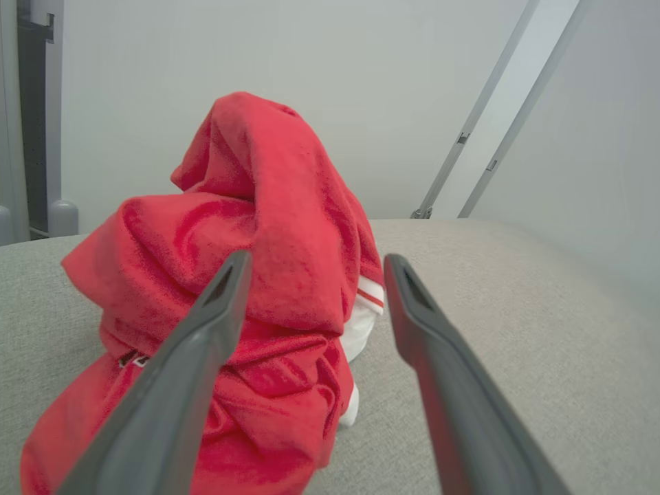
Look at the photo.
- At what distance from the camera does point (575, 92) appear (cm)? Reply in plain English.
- Somewhere near 89.5 centimeters.
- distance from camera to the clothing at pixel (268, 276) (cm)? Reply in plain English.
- Close to 13.5 centimeters.
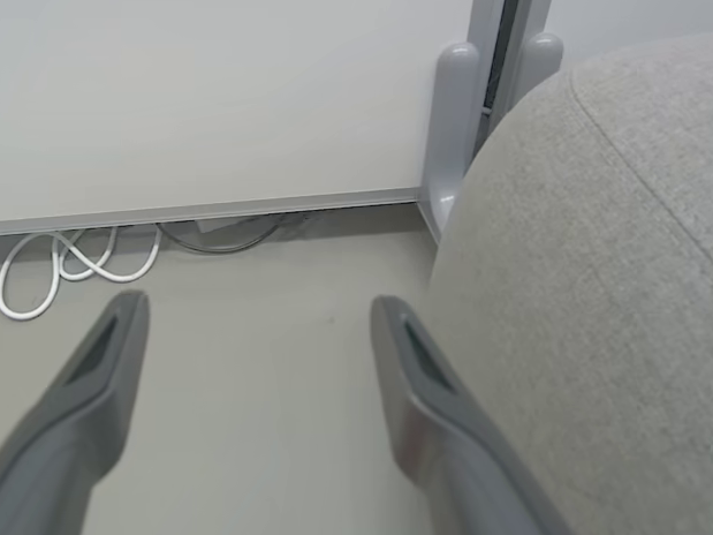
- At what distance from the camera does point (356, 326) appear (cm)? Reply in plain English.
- Somewhere near 60.8 centimeters.
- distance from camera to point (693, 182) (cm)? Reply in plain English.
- Close to 21.5 centimeters.
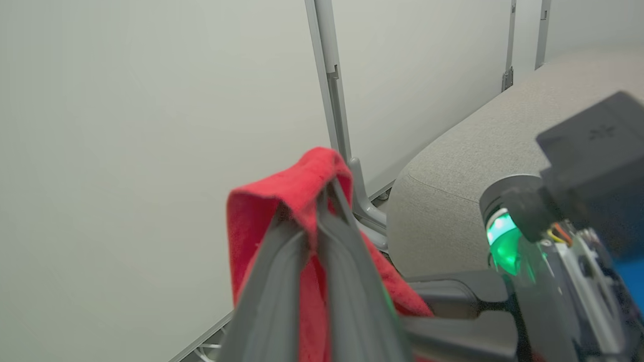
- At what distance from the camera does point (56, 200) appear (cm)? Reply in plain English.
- Somewhere near 42.1 centimeters.
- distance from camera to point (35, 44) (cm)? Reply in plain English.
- Close to 35.4 centimeters.
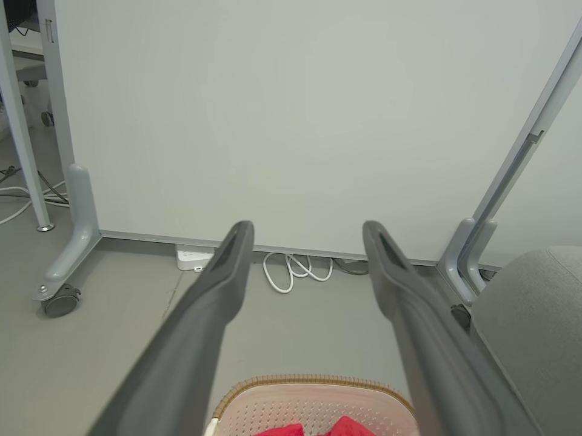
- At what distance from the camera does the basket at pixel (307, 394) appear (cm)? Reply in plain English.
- Somewhere near 44.0 centimeters.
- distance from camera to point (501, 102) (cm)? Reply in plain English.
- Close to 59.5 centimeters.
